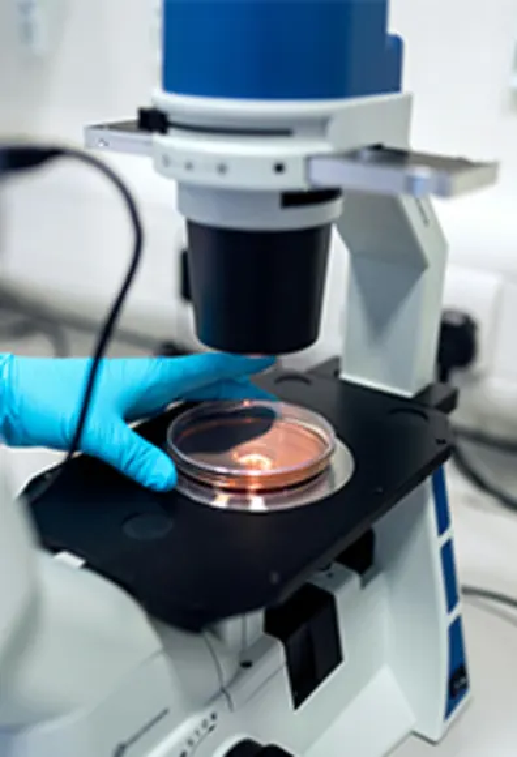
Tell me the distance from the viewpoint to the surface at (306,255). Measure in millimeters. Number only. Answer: 665
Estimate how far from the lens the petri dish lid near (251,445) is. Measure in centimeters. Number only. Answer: 76.7
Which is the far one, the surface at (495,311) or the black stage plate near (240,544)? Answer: surface at (495,311)
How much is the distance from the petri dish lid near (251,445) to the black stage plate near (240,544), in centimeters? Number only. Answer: 10.4
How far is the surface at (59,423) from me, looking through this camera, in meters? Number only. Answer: 0.769
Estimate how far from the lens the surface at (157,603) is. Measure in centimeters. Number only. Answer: 63.6
